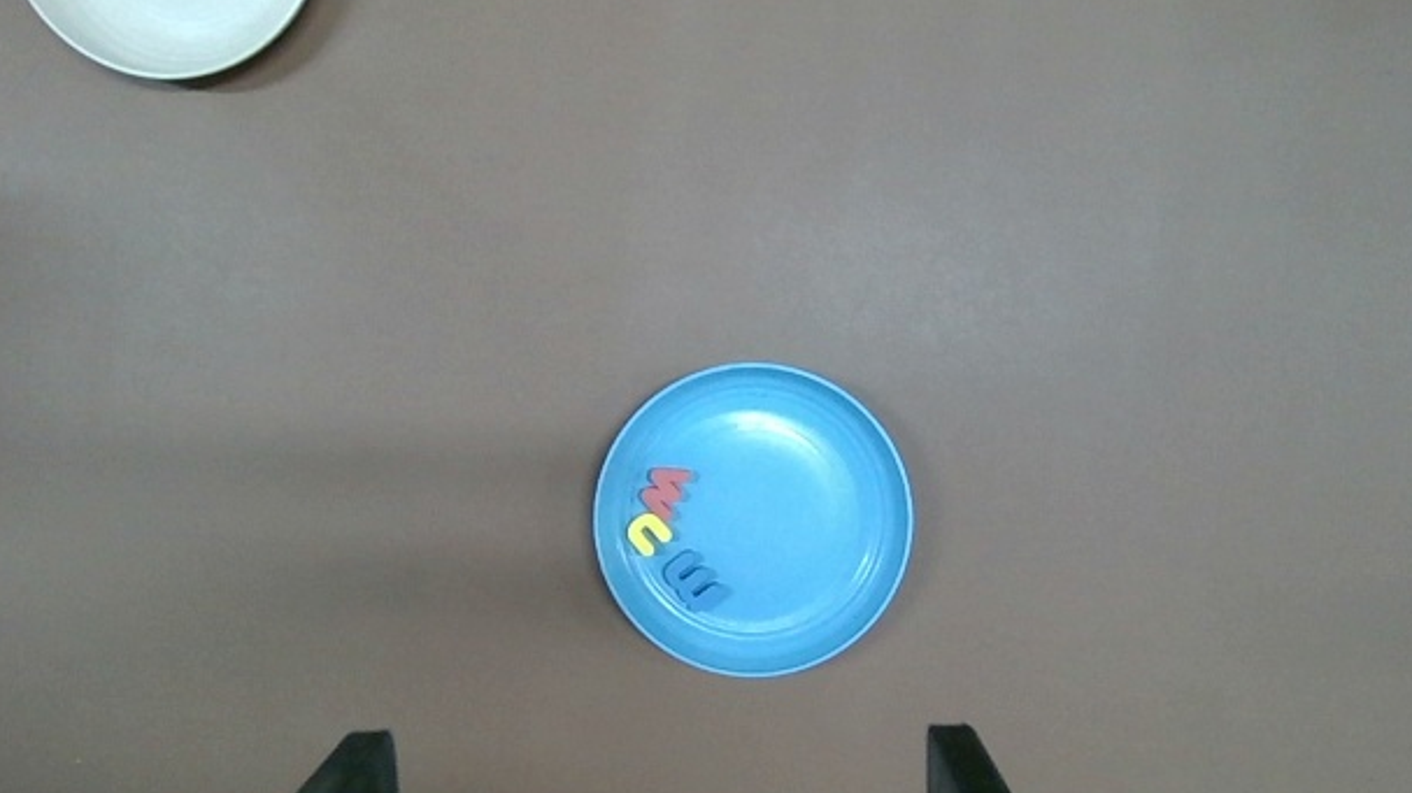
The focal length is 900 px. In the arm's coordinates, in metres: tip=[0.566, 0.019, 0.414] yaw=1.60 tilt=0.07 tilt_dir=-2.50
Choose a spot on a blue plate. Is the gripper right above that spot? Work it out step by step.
Blue plate: pixel (789, 480)
Going straight down, the gripper lands at: (728, 470)
Offset right in the image ≈ 0.039 m
Offset up in the image ≈ -0.007 m
Image right, in the arm's axes = (cos(yaw), sin(yaw)) = (cos(1.60), sin(1.60)) = (-0.029, 1.000)
Image up, in the arm's axes = (-sin(yaw), cos(yaw)) = (-1.000, -0.029)
Move = offset right · image right + offset up · image up = 0.039 · (-0.029, 1.000) + (-0.007) · (-1.000, -0.029) = (0.006, 0.039) m
New position = tip + move = (0.566, 0.019) + (0.006, 0.039) = (0.572, 0.058) m
Length of the move = √(0.006² + 0.039²) = 0.039 m
Lined up (within 0.02 m)? 0.039 ≥ 0.02, so no
